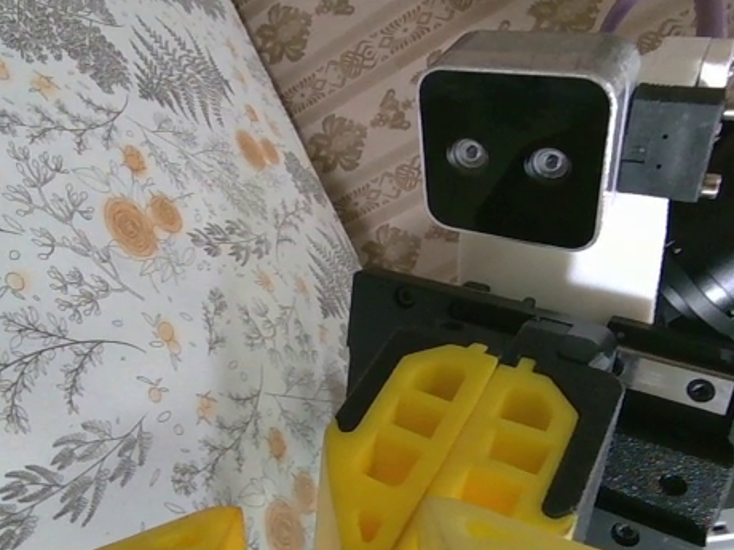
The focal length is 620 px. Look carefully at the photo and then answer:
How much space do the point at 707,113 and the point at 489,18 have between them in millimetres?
589

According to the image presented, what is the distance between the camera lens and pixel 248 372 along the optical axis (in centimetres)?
40.1

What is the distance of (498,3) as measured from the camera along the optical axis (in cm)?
66.2

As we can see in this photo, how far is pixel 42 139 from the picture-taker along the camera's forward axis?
0.321 m

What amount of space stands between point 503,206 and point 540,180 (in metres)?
0.011

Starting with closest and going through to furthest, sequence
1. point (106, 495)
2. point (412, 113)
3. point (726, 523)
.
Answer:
point (106, 495)
point (726, 523)
point (412, 113)

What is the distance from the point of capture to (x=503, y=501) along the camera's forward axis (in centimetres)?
11.3

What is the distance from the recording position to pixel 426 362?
139 mm

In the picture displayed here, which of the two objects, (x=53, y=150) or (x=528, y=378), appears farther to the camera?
(x=53, y=150)

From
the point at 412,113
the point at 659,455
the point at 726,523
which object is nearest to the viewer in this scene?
the point at 659,455

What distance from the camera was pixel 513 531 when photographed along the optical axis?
0.078 m

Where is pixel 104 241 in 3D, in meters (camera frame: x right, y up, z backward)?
(-0.143, 0.018, -0.331)

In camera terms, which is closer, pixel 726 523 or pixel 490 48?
pixel 490 48

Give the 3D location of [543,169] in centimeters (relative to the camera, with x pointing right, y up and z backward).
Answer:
(3.8, 2.2, -13.8)

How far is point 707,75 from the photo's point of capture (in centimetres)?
14.2

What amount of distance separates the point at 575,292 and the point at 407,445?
7.1 cm

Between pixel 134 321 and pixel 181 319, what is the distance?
3.9 cm

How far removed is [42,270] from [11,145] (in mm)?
68

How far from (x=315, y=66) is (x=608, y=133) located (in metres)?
0.641

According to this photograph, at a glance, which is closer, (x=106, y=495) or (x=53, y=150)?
(x=106, y=495)

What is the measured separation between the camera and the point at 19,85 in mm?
322

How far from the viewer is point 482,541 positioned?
0.251 feet

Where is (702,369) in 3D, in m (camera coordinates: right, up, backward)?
(0.079, -0.022, -0.151)
